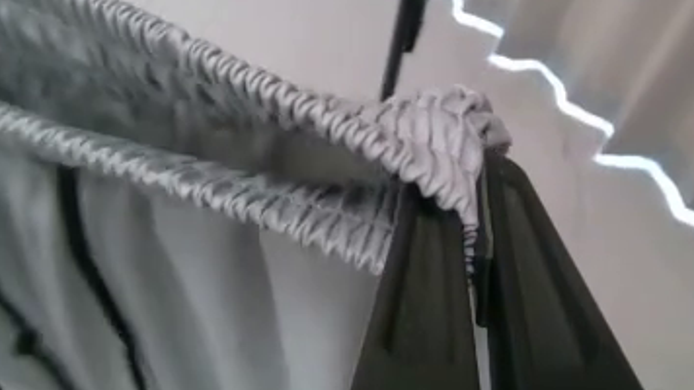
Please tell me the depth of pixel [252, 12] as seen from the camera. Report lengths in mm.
1726 millimeters

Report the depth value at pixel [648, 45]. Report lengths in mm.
1412 millimeters

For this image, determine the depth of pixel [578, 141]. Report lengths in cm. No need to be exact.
159 centimeters

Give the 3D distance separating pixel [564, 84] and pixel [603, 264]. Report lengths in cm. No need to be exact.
55 centimeters

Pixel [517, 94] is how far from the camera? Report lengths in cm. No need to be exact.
167 centimeters

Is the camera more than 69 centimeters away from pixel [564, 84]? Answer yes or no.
yes

